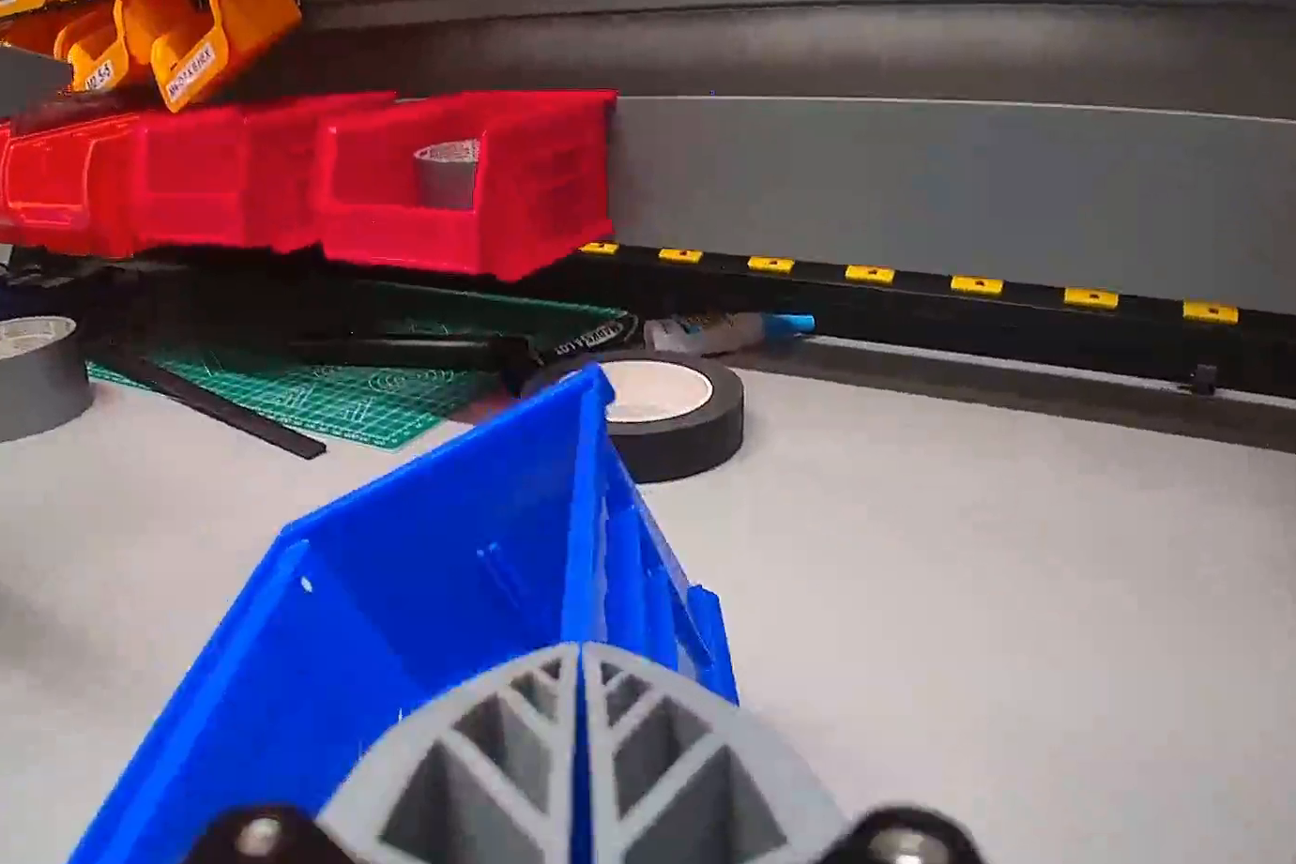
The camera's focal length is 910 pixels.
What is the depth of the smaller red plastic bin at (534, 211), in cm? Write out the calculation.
Real size ≈ 15.3 cm
Opposite edges: (317, 187), (607, 185)
Size in pixels = √((607 − 317)² + (187 − 185)²) = 290 px
Distance from the camera = focal length × real size ÷ size in pixels = 910 × 15.3 ÷ 290 = 48.0 cm
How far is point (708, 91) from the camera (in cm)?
52.6
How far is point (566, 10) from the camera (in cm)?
51.8
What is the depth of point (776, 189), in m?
0.461
